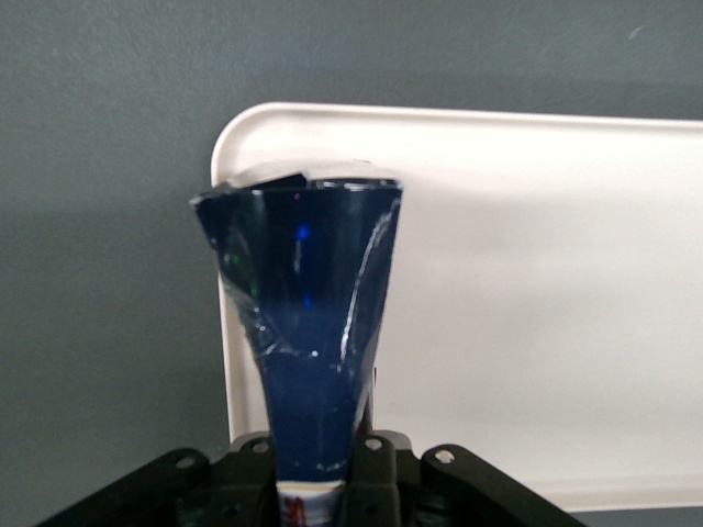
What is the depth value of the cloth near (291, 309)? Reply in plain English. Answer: I'd need a view that shows the cloth, and this one doesn't.
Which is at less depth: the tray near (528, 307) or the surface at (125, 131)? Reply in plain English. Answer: The nearer to the camera, of the tray near (528, 307) and the surface at (125, 131), is the surface at (125, 131).
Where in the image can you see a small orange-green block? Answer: I don't see the small orange-green block anywhere in the frame.
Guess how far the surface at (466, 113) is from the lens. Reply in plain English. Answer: The surface at (466, 113) appears at a camera distance of 202 mm.
